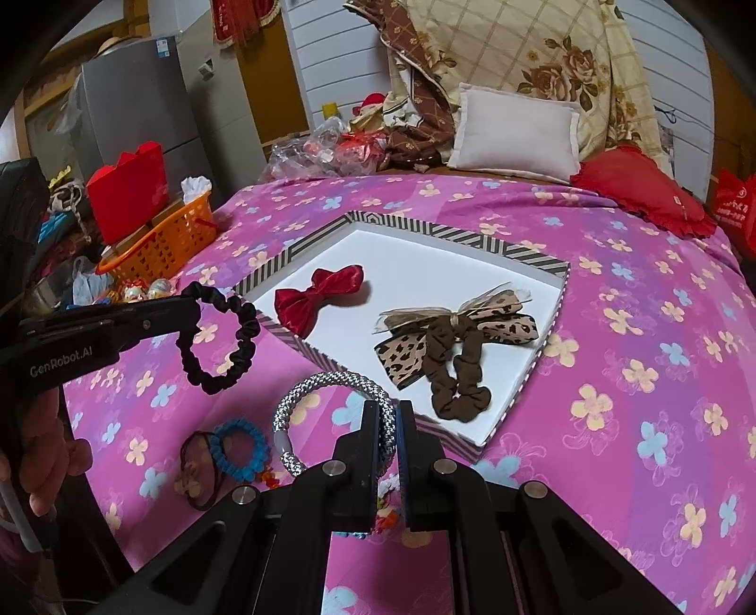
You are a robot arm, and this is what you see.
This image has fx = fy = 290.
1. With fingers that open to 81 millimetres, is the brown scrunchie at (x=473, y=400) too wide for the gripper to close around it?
Nope.
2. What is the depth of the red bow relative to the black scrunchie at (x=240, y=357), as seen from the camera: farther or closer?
Farther.
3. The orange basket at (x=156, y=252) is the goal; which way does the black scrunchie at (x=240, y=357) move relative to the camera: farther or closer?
Farther.
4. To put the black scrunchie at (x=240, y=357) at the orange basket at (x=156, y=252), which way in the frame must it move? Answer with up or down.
Up.
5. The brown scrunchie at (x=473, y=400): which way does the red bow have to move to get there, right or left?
Right.
